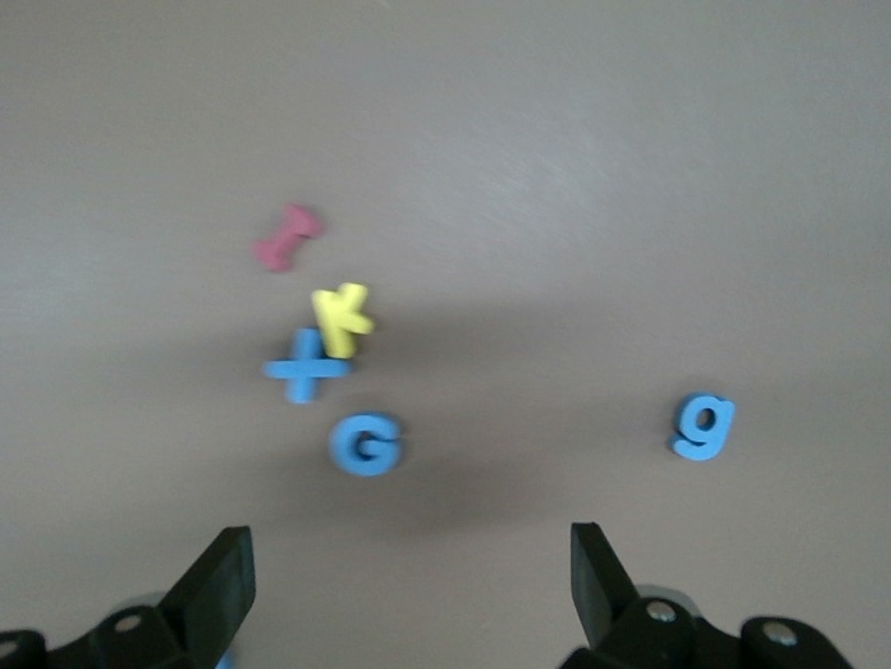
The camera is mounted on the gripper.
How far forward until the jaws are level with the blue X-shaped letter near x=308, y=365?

4.2 inches

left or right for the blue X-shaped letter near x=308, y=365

left

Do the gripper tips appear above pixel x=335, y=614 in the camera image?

yes

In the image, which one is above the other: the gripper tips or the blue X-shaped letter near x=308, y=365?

the blue X-shaped letter near x=308, y=365

